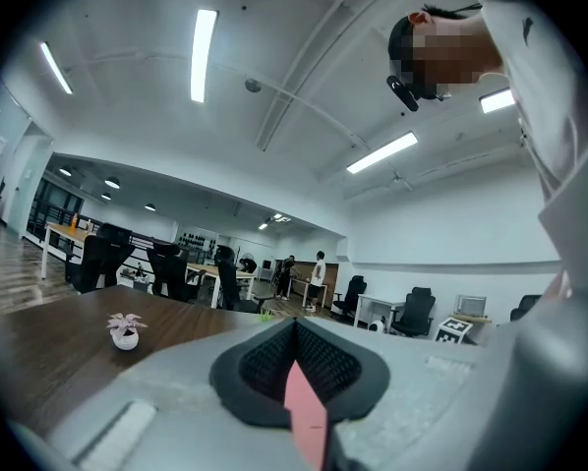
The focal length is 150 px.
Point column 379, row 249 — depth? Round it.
about 3.0 m
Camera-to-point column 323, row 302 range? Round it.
about 4.2 m
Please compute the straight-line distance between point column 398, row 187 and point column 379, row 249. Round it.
about 1.4 m
